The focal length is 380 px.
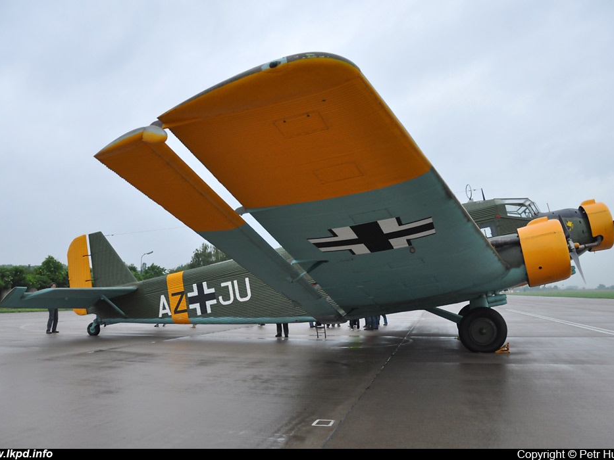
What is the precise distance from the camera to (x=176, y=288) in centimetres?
947

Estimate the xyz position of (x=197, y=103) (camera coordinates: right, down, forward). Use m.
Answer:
(-0.78, -0.90, 2.72)

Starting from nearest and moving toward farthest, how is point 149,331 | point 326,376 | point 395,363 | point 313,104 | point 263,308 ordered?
1. point 313,104
2. point 326,376
3. point 395,363
4. point 263,308
5. point 149,331

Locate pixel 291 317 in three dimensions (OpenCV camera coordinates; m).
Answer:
(-0.33, 1.81, 7.87)

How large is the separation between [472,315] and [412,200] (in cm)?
366

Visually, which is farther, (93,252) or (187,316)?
(93,252)

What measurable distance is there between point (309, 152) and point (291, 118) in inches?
15.5

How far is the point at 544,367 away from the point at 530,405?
209 centimetres

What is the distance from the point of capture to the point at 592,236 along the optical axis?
21.2ft

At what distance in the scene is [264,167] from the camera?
3.33 m

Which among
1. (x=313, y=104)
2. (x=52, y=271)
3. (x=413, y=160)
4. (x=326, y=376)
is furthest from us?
(x=52, y=271)

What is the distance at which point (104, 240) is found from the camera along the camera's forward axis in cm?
1142

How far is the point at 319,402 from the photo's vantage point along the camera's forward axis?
3700 mm

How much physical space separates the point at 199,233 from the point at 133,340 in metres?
6.95

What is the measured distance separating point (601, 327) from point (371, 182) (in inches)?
413

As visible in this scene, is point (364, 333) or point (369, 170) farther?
point (364, 333)

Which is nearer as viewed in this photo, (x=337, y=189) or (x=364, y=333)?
(x=337, y=189)

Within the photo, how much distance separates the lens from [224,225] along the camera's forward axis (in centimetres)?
413

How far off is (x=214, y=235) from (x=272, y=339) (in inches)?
233

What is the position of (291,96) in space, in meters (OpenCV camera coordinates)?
(-0.11, -0.92, 2.60)

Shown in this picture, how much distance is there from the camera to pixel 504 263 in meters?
5.66

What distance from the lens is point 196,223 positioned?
408cm

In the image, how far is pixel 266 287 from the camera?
808cm
